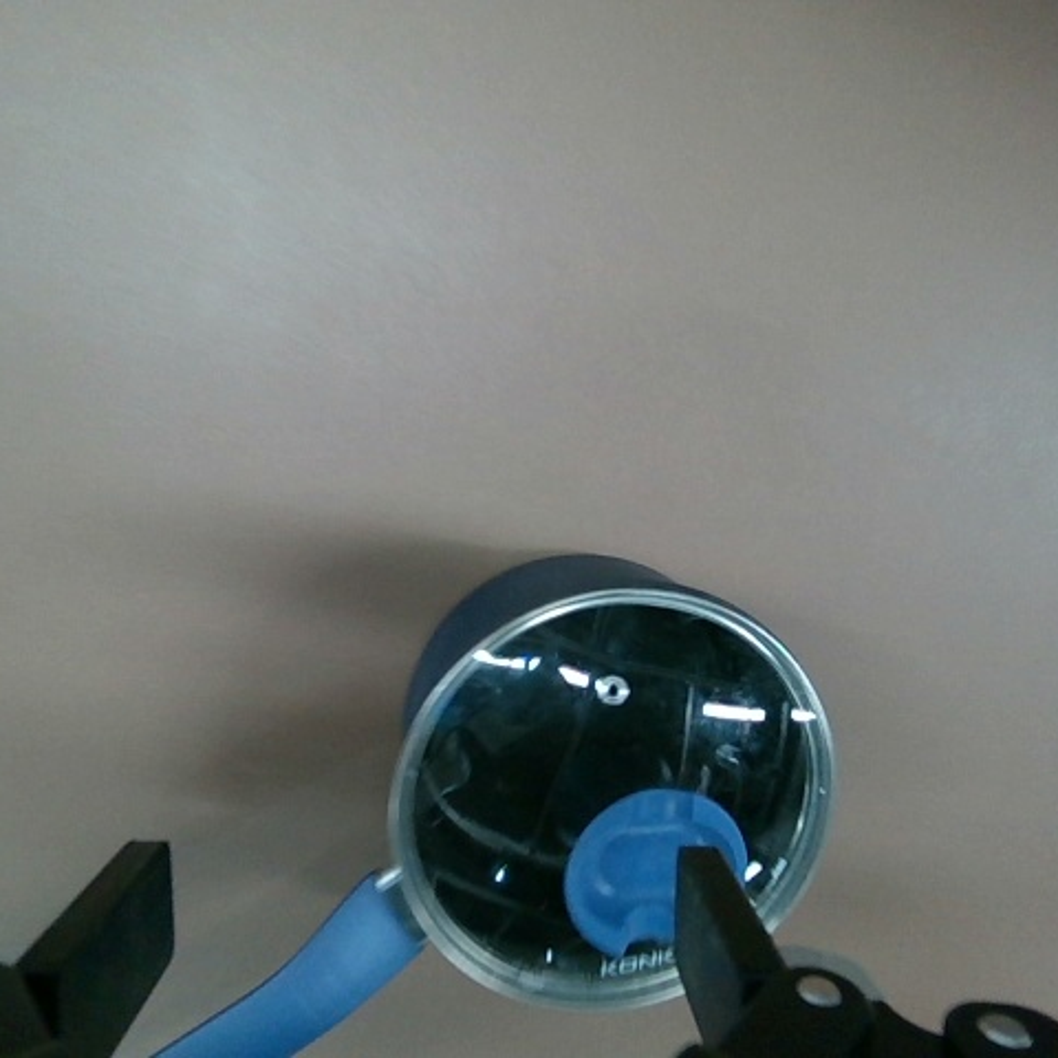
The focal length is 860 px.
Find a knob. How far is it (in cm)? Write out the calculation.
Location: (638, 860)
Opposite edges: (574, 924), (723, 811)
Span in the image = √((723 - 574)² + (924 - 811)²) = 187 px
Actual span ≈ 6.1 cm
Depth = focal length × actual span / span in the image = 860 × 6.1 / 187 = 28.1 cm
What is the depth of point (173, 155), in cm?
34.1
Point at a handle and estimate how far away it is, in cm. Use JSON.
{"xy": [309, 992], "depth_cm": 32.0}
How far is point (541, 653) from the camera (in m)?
0.308
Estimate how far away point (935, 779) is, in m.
0.440
